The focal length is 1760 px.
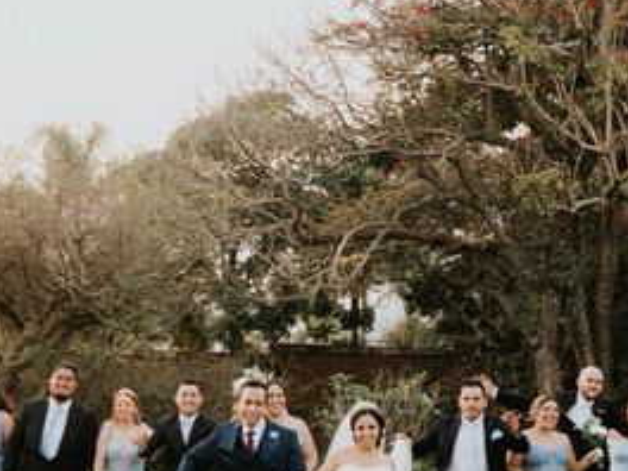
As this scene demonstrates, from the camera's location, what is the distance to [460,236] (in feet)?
98.1

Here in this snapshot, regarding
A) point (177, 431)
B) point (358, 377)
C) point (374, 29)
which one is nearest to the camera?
point (177, 431)

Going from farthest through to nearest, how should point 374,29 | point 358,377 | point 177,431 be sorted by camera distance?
1. point 358,377
2. point 374,29
3. point 177,431

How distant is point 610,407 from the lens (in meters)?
13.7

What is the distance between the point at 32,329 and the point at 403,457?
65.5 feet

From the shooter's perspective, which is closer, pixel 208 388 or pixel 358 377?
pixel 208 388

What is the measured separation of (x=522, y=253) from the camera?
2932 cm

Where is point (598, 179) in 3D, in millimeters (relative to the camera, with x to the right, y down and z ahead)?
(4601, -910, 28394)

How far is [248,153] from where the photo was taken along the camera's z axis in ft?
97.1

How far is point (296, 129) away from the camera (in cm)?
2871

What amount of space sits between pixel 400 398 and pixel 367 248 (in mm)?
3606

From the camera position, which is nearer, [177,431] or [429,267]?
[177,431]

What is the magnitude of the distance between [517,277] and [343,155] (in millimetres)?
3822

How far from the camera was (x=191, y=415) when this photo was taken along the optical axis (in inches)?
539

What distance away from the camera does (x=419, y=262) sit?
3128cm

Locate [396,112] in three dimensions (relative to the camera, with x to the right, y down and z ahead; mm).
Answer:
(1330, -1983, 28620)

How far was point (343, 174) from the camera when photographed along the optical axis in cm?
3398

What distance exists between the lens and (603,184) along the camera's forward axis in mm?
28340

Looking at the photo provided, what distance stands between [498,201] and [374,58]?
3.36m

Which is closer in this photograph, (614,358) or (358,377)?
(614,358)

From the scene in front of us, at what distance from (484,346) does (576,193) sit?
5450mm

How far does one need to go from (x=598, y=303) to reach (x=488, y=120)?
3.54 meters

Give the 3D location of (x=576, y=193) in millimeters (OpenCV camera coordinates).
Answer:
(4180, -667, 27915)
